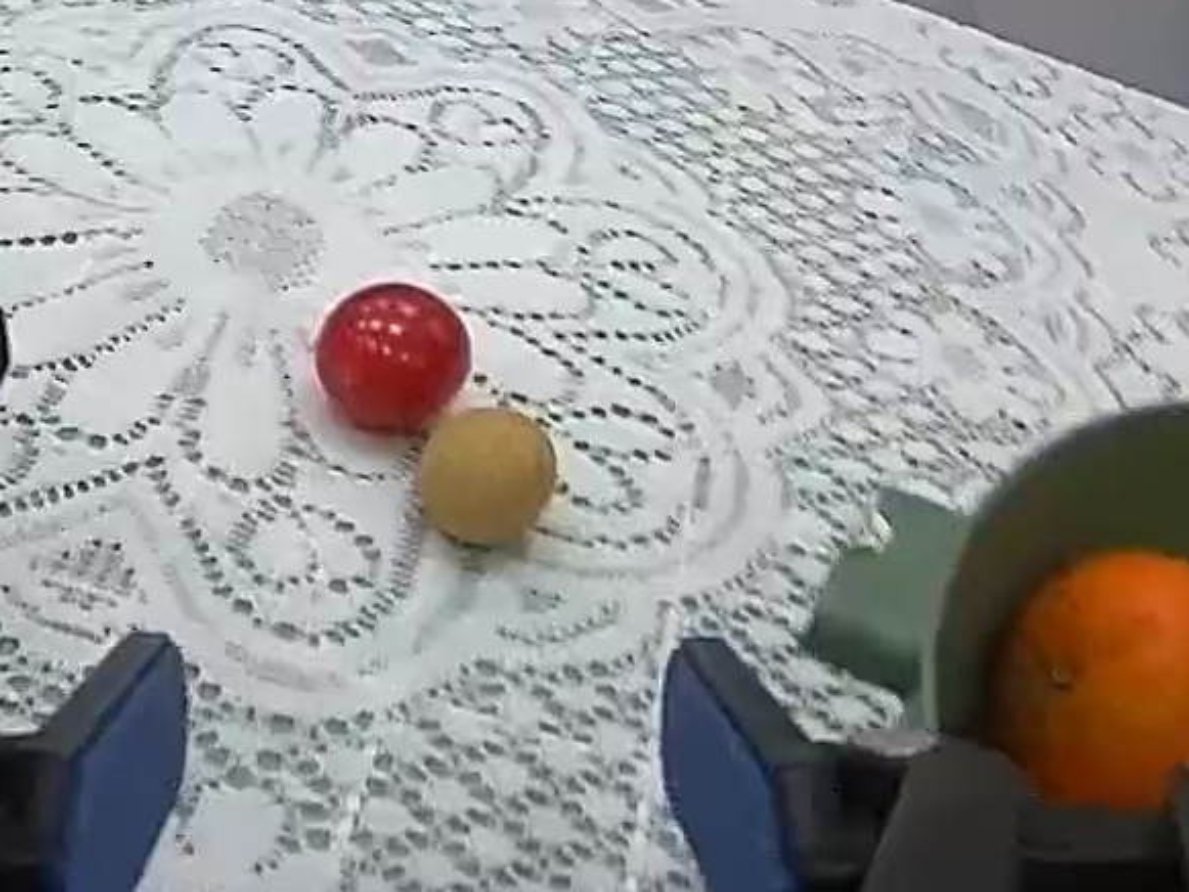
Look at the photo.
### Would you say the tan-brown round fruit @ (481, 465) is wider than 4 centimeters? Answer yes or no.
No

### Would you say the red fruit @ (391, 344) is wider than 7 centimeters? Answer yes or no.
No

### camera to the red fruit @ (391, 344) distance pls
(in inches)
Maybe 11.9 inches.

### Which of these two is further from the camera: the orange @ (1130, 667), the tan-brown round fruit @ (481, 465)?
The tan-brown round fruit is the more distant one.

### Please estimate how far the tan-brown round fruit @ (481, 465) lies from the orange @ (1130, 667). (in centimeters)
My estimate is 12.5 centimeters.

